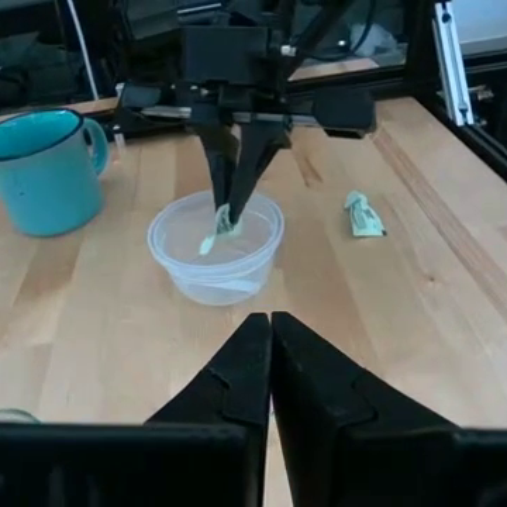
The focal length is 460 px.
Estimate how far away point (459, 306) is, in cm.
33.4
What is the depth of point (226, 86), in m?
0.321
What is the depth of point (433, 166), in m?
0.481
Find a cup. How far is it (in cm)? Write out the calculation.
Location: (183, 268)
Endpoints: (149, 244), (275, 251)
Size in pixels = √((275 − 149)² + (251 − 244)²) = 126 px
Real size ≈ 9.7 cm
Depth = focal length × real size / size in pixels = 460 × 9.7 / 126 = 35.4 cm
